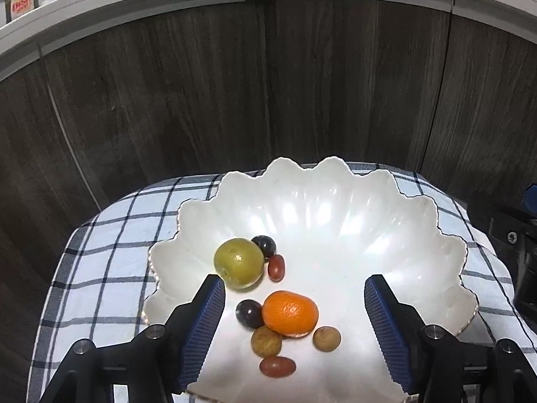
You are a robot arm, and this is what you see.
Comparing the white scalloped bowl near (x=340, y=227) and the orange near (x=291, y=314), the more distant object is the white scalloped bowl.
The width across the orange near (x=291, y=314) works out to 4.6 cm.
